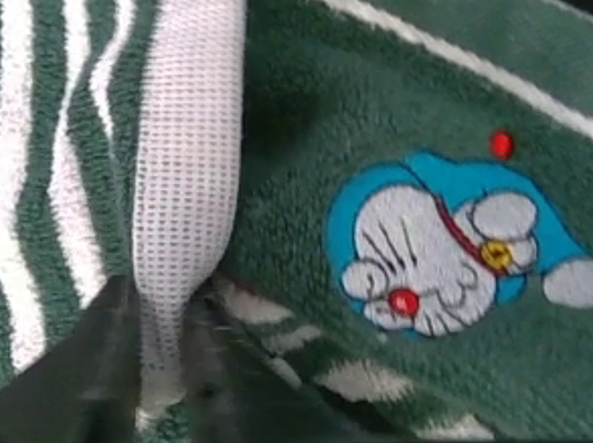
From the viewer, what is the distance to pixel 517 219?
148 millimetres

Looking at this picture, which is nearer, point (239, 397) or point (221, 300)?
point (239, 397)

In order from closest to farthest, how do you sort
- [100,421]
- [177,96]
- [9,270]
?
[100,421] → [177,96] → [9,270]

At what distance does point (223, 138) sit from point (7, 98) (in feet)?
0.21

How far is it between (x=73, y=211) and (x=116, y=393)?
0.08m

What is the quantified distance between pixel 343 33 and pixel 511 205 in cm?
4.5

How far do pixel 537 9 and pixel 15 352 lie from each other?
0.429 feet

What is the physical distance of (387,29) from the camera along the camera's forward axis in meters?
0.16

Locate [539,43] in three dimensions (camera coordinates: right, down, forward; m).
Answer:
(0.043, -0.032, 0.150)

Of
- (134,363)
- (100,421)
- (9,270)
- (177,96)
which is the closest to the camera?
(100,421)

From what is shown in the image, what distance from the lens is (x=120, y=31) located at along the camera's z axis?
0.15 meters

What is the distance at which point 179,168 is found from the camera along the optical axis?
135 mm

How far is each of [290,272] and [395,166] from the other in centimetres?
2.7

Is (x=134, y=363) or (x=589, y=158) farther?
(x=589, y=158)

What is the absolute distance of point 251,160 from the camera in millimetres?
144

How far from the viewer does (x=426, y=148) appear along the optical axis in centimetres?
14.8

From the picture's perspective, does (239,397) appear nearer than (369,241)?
Yes

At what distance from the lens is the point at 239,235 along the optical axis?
14.1 centimetres

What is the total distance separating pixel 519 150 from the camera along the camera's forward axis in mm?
153

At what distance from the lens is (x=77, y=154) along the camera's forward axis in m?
0.16

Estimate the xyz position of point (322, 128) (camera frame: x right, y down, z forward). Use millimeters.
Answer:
(4, -17, 146)

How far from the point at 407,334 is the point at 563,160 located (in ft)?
0.15

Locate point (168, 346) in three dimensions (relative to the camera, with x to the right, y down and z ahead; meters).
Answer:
(-0.022, 0.022, 0.137)
